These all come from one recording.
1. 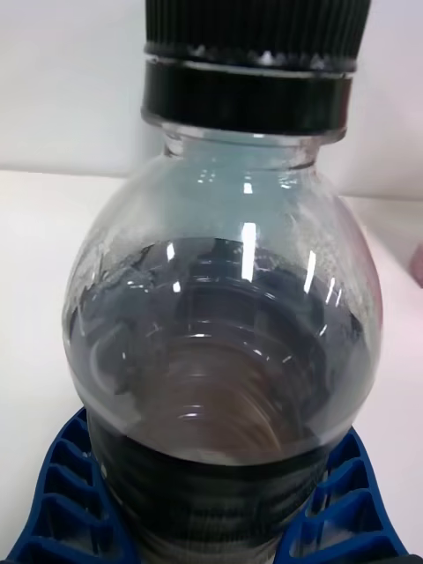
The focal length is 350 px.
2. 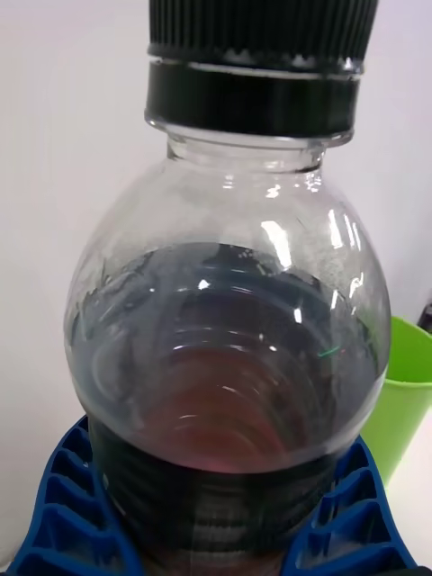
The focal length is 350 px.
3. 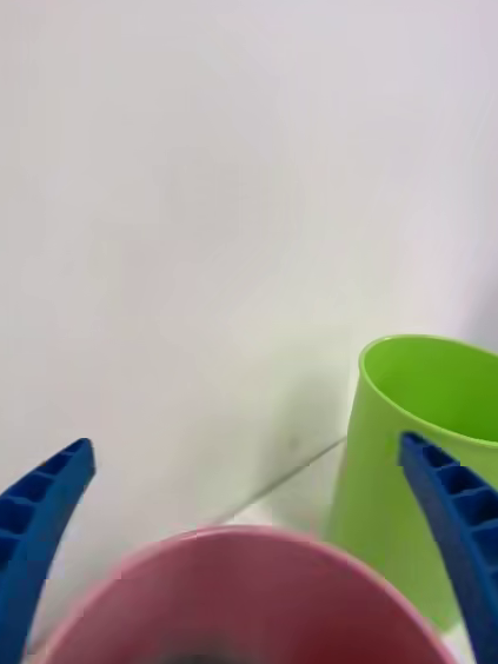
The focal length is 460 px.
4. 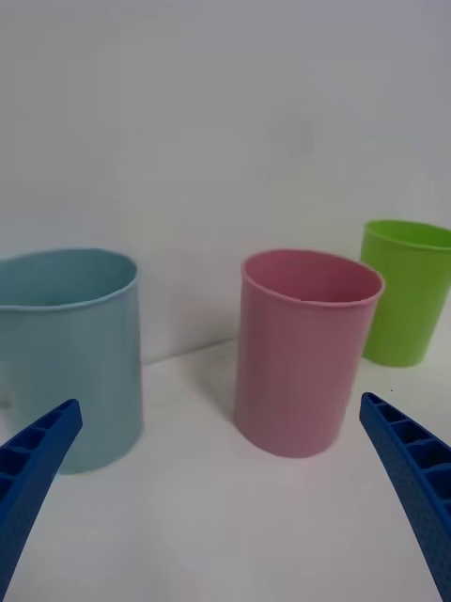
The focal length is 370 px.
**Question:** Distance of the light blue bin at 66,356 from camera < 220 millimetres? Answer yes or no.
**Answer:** no

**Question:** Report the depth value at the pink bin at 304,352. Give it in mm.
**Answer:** about 386 millimetres

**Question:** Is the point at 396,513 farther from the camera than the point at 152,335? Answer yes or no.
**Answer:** no

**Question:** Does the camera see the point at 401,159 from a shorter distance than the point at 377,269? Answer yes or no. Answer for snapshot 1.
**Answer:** no

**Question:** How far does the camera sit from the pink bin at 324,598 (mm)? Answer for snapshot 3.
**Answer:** about 235 millimetres

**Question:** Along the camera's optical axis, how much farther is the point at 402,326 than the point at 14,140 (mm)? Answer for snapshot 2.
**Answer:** about 237 millimetres

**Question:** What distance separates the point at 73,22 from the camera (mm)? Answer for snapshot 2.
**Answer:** about 218 millimetres

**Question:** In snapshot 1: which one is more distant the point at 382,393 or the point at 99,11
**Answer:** the point at 99,11

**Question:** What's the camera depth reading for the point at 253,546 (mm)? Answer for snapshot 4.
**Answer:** about 363 millimetres

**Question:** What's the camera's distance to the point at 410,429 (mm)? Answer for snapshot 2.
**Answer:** about 372 millimetres

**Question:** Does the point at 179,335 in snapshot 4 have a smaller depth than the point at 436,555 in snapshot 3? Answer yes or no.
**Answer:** no

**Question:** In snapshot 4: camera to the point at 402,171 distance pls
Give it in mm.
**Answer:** about 757 millimetres

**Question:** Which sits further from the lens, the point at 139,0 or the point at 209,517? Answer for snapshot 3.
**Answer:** the point at 209,517

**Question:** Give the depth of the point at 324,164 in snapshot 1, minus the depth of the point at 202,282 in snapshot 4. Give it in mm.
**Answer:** -158 millimetres

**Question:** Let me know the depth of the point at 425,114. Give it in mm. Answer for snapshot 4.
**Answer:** about 725 millimetres

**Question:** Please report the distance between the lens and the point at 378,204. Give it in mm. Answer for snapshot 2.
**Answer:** about 641 millimetres

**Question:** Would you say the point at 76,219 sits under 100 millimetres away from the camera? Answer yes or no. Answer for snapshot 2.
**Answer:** no

